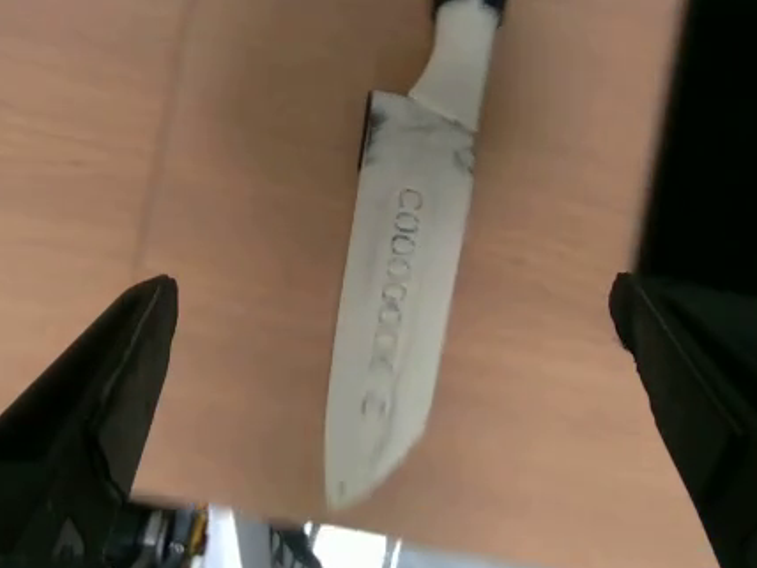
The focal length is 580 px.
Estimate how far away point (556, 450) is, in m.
0.240
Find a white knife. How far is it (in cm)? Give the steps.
Pixel: (418, 154)
Edges: (351, 234), (459, 254)
Apparent size = sqrt((459 - 351)**2 + (254 - 234)**2) = 110 px
Real size ~ 4.5 cm
Distance from the camera = focal length * real size / apparent size = 580 * 4.5 / 110 = 23.7 cm
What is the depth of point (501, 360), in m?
0.239
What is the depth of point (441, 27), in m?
0.230
